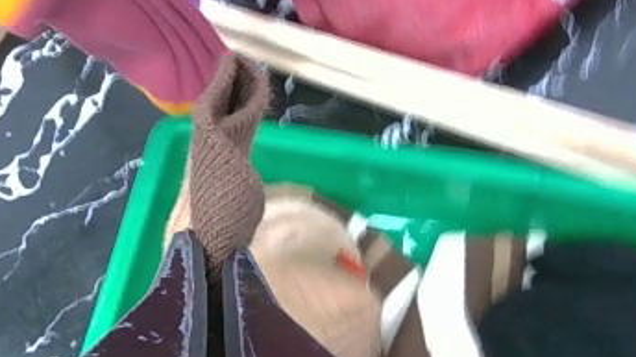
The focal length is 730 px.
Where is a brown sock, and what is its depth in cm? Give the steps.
Pixel: (226, 134)
Edges: (190, 158), (250, 162)
Span in the image = √((250 − 190)² + (162 − 158)²) = 60 px
True span ≈ 1.2 cm
Distance from the camera = focal length × true span ÷ span in the image = 730 × 1.2 ÷ 60 = 14.6 cm
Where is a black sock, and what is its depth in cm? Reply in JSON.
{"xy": [607, 326], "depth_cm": 32.7}
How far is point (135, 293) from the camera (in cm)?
34.4
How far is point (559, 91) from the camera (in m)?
0.415
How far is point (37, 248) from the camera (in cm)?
41.6
